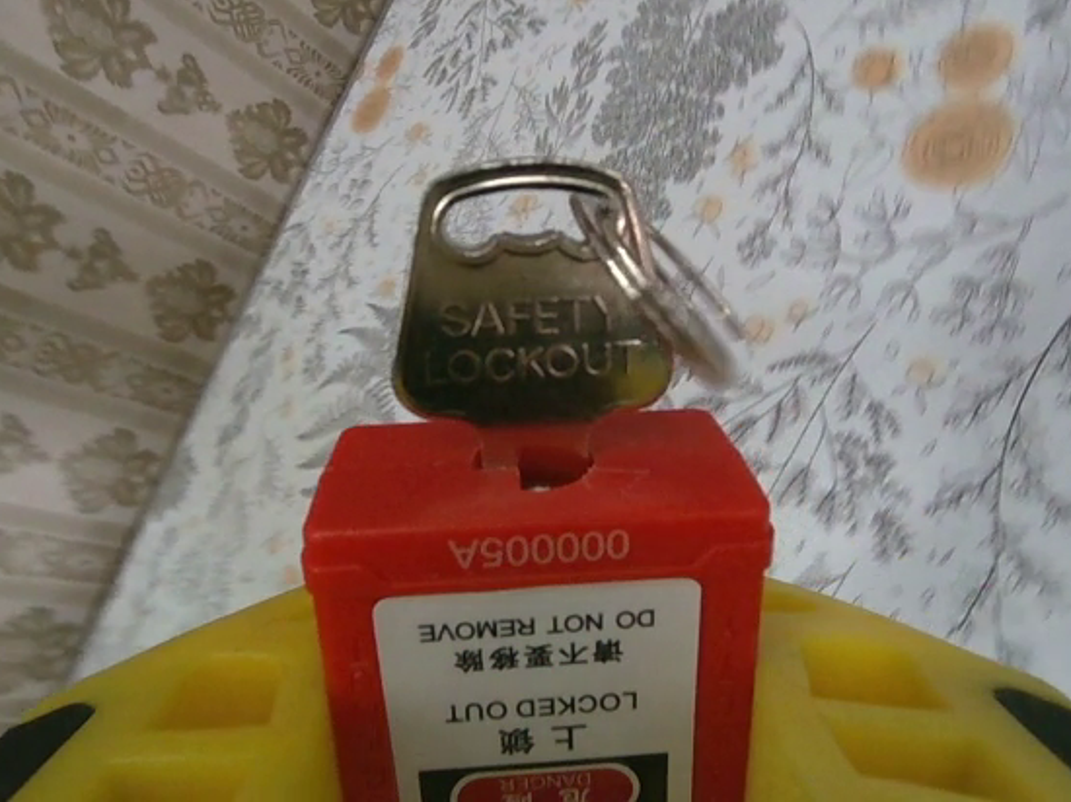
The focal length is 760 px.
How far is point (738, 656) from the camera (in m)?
0.07
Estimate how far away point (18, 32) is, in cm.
47.3
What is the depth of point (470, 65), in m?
0.52
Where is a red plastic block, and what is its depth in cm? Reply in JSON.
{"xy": [530, 645], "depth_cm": 6.3}
